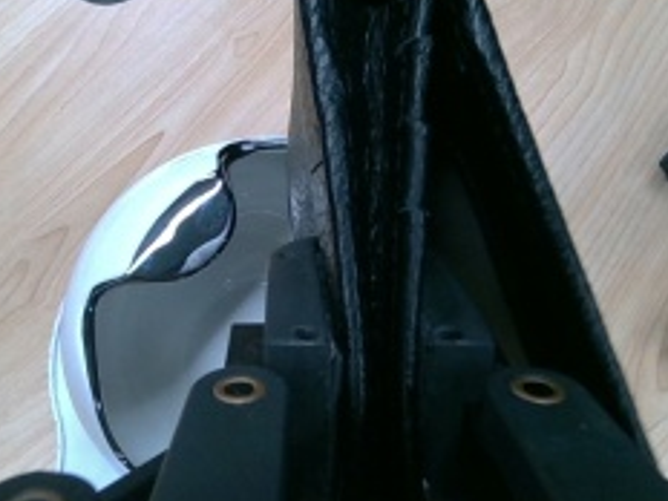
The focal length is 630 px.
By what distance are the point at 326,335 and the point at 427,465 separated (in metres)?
0.021

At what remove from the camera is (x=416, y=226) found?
87 millimetres

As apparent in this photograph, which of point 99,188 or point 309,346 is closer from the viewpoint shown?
point 309,346

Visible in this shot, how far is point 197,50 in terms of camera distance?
35.4cm

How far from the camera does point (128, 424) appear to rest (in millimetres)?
203

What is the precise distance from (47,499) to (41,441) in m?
0.241

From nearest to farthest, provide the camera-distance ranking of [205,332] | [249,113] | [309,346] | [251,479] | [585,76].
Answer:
[251,479], [309,346], [205,332], [249,113], [585,76]

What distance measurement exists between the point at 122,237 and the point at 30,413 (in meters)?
0.138

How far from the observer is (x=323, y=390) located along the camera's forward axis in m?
0.082

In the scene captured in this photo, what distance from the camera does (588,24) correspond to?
38.2cm

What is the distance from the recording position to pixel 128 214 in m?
0.192

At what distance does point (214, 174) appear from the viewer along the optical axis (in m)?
0.194

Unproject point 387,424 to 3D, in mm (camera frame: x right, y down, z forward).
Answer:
(7, 23, 84)

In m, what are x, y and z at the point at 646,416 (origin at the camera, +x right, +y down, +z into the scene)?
(0.143, 0.076, 0.297)

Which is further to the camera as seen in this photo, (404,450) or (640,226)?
(640,226)

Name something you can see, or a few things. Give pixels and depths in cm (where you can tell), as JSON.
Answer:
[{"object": "white holder", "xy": [165, 355], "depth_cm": 26.1}, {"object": "case", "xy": [398, 96]}]

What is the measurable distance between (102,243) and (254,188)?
61mm

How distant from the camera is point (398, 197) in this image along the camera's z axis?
9.0cm
